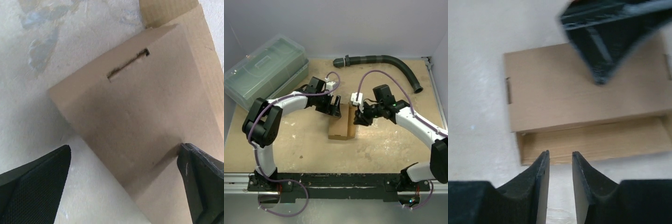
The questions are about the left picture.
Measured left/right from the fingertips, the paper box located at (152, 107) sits 17 mm right.
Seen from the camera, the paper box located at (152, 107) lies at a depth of 129 mm.
